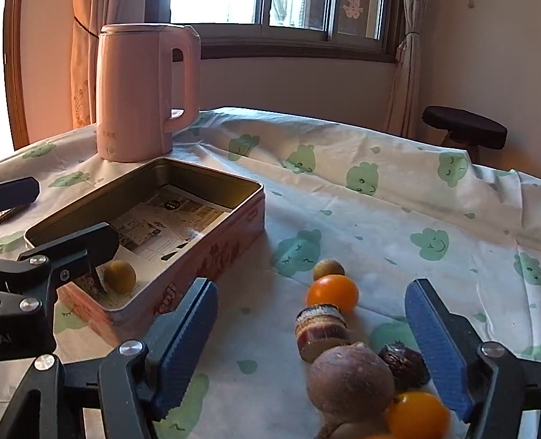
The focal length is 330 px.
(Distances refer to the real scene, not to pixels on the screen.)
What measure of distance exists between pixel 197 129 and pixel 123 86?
154 millimetres

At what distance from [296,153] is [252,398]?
348mm

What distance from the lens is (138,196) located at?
356 mm

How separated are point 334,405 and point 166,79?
479 millimetres

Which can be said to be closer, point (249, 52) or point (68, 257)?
point (68, 257)

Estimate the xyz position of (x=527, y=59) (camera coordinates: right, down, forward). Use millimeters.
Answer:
(1769, -1107, 1518)

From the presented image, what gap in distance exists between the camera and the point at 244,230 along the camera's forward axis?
0.294 metres

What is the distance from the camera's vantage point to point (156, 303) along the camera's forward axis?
0.201 meters

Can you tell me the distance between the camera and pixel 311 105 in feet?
5.670

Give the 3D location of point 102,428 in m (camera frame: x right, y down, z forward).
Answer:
(-0.105, 0.127, 0.146)

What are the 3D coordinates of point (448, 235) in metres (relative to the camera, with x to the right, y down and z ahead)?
(0.204, 0.021, 0.332)

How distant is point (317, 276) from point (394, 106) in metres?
2.270

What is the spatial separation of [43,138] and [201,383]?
113.9 cm

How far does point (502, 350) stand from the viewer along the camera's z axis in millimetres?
65

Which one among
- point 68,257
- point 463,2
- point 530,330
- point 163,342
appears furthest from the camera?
point 463,2

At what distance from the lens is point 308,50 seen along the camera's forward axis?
60.12 inches

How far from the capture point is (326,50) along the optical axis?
1.607 metres

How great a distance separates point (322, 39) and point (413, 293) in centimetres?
191.6

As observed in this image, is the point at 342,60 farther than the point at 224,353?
Yes

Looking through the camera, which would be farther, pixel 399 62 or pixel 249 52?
pixel 399 62

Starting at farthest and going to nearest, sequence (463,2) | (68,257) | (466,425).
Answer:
(463,2)
(466,425)
(68,257)

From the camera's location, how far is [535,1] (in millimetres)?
1265

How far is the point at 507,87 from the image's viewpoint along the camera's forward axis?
1.722 meters
